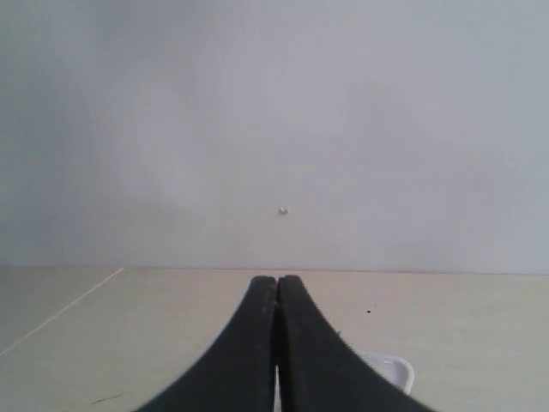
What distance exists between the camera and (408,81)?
0.545m

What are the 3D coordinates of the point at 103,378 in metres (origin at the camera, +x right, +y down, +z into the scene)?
(-0.237, 0.265, 0.596)

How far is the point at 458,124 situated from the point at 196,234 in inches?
20.11

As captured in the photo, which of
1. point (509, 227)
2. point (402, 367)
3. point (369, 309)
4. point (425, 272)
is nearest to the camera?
point (402, 367)

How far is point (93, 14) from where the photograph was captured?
69.2 centimetres

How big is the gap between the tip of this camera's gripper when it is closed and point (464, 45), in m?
0.486

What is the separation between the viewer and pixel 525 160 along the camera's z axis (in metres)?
0.531

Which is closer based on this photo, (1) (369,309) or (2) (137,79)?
(1) (369,309)

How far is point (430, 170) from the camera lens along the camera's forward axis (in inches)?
23.14

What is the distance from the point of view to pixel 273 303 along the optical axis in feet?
0.321

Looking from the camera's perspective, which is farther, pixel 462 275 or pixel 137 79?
pixel 137 79

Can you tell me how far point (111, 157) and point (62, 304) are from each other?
1.006 feet

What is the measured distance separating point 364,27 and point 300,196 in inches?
11.00

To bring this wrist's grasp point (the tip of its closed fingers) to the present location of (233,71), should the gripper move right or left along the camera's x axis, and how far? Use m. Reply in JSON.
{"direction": "left", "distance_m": 0.061}

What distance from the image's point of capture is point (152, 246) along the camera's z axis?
0.883 m

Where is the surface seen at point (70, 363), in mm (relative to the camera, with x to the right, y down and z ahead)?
(-309, 267, 653)

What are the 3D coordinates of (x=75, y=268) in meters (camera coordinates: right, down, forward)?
(-0.466, 0.187, 1.004)

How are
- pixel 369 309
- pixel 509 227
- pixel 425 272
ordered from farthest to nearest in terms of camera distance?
pixel 425 272 → pixel 369 309 → pixel 509 227

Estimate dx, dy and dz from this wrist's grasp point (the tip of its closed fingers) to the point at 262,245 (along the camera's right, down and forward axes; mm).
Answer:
(-22, 70, 664)

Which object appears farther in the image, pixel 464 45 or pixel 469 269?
pixel 469 269

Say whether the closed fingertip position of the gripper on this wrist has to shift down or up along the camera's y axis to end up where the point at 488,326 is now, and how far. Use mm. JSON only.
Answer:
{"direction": "down", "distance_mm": 138}

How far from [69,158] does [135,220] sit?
0.181 meters

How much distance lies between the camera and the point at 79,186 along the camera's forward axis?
88.2 cm

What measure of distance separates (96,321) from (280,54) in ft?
1.830

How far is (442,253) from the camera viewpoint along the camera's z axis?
0.641m

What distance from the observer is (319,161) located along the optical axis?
2.144 feet

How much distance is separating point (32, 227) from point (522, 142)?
1.008 metres
